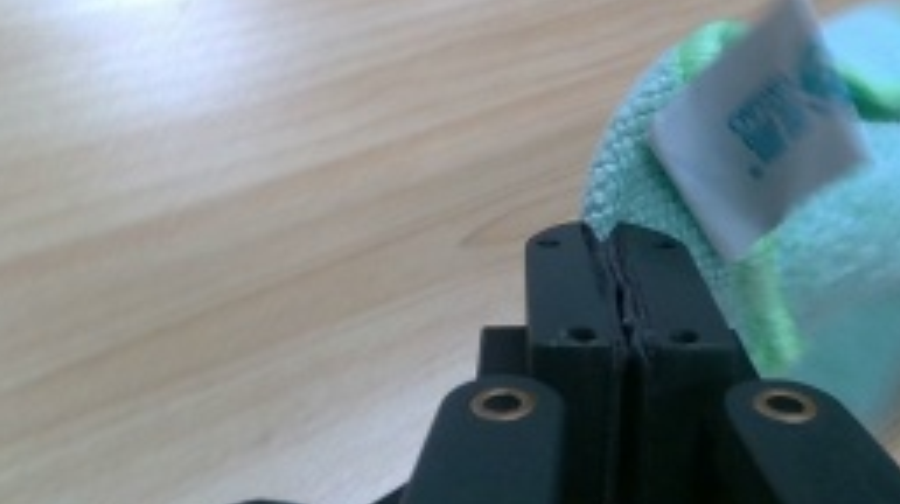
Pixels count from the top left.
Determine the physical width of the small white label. Best guess: 27 millimeters.
